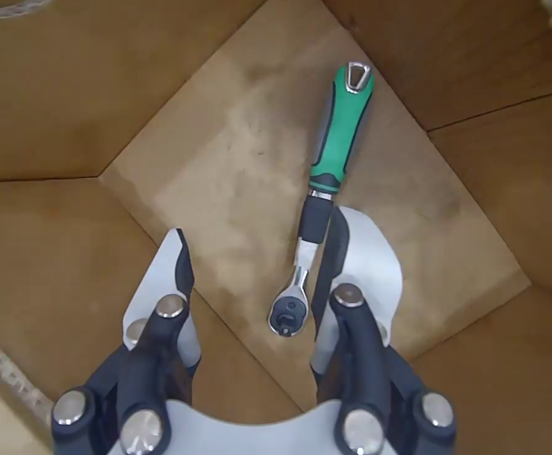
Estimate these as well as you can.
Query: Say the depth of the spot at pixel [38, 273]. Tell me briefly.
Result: 6.2 inches.
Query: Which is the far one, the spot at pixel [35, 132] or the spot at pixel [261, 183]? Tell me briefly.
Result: The spot at pixel [261, 183] is deeper.
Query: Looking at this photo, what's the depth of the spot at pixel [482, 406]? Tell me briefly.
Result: It's 7.1 inches away.
